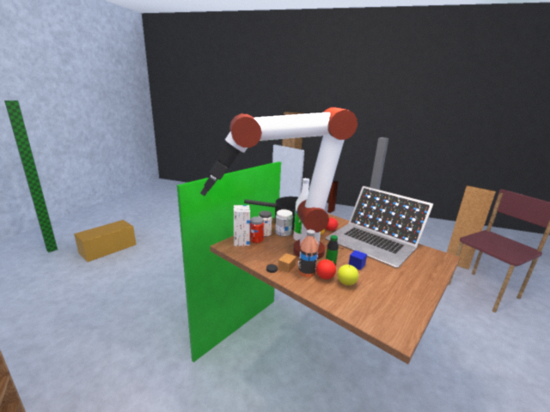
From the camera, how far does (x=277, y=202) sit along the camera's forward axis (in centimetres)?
160.8

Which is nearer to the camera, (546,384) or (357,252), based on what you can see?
(357,252)

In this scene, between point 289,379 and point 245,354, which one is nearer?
point 289,379

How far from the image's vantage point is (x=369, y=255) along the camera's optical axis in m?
1.293

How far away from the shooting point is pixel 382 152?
2.328 meters

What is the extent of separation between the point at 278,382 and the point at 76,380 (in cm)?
112.8

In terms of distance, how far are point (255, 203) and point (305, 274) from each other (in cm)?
51.1

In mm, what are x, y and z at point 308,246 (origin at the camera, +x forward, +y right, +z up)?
(1096, 127, -153)

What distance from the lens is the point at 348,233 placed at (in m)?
1.478

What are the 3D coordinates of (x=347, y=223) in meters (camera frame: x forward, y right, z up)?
(1.625, 0.403, -0.098)

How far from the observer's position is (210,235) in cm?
159.4

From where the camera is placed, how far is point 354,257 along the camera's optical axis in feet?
3.933

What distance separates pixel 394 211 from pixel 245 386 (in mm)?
1261

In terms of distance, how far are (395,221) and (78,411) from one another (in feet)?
6.123

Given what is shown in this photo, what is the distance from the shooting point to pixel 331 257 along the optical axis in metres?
1.200

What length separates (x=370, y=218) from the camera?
1536mm

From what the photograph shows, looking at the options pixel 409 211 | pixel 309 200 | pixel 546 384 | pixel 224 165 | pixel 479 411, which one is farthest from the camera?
pixel 546 384
